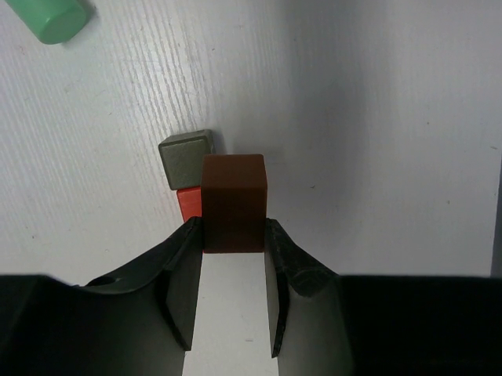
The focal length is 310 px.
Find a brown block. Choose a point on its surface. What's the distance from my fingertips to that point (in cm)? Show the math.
Where the fingertips would meet: at (234, 225), depth ≈ 14.9 cm
Brown block: at (234, 179), depth ≈ 14.0 cm
Forward = object depth − fingertip depth = 14.0 − 14.9 = -0.9 cm
Right of the fingertips ≈ 0.0 cm
Down from the fingertips ≈ -2.2 cm
Straight-line distance = √(forward² + right² + down²) = √((-0.9)² + 0.0² + (-2.2)²) = 2.4 cm
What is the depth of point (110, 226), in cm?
22.3
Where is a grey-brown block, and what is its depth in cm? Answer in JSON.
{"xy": [183, 150], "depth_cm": 17.7}
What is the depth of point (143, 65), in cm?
18.9
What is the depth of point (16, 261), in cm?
23.0
